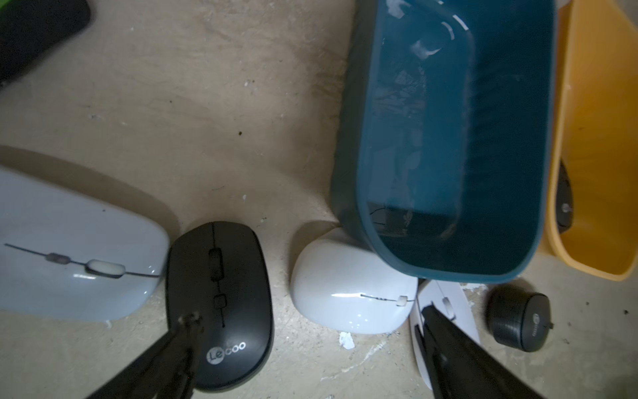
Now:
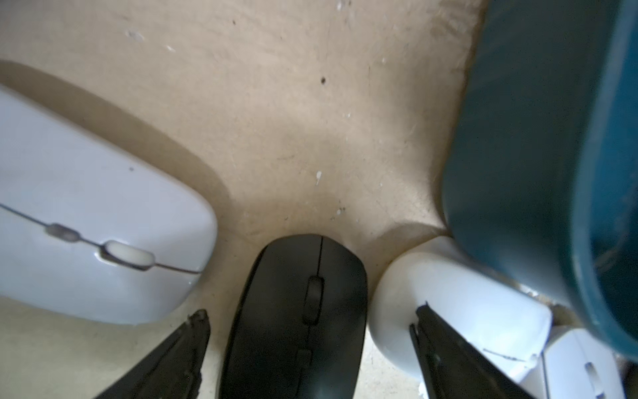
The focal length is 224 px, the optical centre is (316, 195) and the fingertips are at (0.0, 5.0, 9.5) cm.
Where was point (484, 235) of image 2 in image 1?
[353, 223]
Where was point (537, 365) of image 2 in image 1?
[413, 305]
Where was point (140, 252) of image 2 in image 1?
[114, 265]
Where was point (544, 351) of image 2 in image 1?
[417, 295]
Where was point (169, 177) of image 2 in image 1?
[128, 212]
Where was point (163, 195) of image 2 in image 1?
[127, 224]
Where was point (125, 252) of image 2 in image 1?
[103, 267]
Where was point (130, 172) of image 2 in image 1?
[101, 212]
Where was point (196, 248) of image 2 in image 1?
[154, 258]
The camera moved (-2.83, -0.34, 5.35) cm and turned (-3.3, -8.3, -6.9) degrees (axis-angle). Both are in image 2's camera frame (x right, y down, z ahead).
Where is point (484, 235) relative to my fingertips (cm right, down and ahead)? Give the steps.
Match in image 1: (353, 223)
Lens distortion: small
Without the rotation = (353, 223) rotated by (3.3, 8.3, 6.9) degrees = (384, 217)
Parallax in x = 384 - 484 = -100 px
Pixels from centre = 384 - 316 = 68 px
Depth = (focal length · move right - pixels from centre · move ahead) / parallax = (224 · (-2.83) - 68 · 5.35) / (-100) = (-633.92 - 363.8) / (-100) = -997.72 / (-100) = 10.0 cm
Right of the camera = (x - centre x) · depth / focal length = (484 - 316) · 10.0 / 224 = 7.5 cm
Down from the camera = (y - centre y) · depth / focal length = (235 - 195) · 10.0 / 224 = 1.8 cm
Offset = (right, down, depth) - fingertips = (7.5, 1.8, 10.0) - (0.0, 5.0, 9.5) = (7.5, -3.2, 0.5) cm
Between the fingers? no
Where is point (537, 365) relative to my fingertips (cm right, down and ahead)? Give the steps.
Match in image 1: (413, 305)
Lens distortion: small
Without the rotation = (413, 305) rotated by (3.3, 8.3, 6.9) degrees = (436, 310)
Parallax in x = 436 - 537 = -101 px
Pixels from centre = 436 - 316 = 120 px
Depth = (focal length · move right - pixels from centre · move ahead) / parallax = (224 · (-2.83) - 120 · 5.35) / (-101) = (-633.92 - 642) / (-101) = -1275.92 / (-101) = 12.6 cm
Right of the camera ≈ 12.5 cm
Down from the camera ≈ 9.0 cm
Offset = (right, down, depth) - fingertips = (12.5, 9.0, 12.6) - (0.0, 5.0, 9.5) = (12.5, 4.0, 3.1) cm
Between the fingers? no
